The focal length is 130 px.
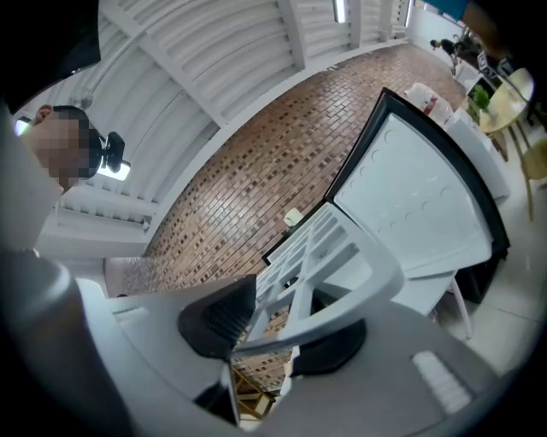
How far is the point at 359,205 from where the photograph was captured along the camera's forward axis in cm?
38.8

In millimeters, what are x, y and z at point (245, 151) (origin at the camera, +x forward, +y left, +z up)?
(1167, 274, 616)

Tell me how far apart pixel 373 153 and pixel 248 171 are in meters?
1.010

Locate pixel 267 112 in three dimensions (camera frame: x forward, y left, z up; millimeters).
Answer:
(1195, 75, 1124)

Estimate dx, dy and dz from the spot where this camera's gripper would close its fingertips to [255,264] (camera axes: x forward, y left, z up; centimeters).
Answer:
(84.5, 13.1, -32.7)

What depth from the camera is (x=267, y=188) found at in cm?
103.1

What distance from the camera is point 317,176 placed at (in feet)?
3.058

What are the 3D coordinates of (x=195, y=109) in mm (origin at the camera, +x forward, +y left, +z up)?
(1113, 912, 1223)

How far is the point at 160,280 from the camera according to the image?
1.270m

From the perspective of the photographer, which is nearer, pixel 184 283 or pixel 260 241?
pixel 260 241

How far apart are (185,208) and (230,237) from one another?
0.704 m

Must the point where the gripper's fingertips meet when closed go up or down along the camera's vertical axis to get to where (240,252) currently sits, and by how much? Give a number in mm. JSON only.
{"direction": "down", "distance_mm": 250}

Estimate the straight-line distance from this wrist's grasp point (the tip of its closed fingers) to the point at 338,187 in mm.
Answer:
411

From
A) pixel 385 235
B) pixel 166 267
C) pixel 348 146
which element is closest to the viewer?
pixel 385 235

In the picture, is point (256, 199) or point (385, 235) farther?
point (256, 199)

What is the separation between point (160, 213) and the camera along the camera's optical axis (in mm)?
1442

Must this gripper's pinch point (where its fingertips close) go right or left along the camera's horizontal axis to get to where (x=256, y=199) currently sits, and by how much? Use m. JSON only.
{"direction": "left", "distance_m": 0.133}

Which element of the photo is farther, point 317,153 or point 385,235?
point 317,153

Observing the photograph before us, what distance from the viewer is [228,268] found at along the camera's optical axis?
1009 mm

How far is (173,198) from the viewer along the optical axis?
1390 mm

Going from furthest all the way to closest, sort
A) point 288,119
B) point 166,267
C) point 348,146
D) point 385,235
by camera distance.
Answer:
point 166,267, point 288,119, point 348,146, point 385,235

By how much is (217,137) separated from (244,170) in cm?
69.1

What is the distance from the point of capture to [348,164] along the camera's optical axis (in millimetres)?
331

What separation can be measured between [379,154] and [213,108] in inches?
65.06

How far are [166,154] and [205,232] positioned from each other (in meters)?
1.165

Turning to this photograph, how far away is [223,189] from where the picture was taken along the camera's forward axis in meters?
1.160

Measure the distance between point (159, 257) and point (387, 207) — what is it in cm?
217.3
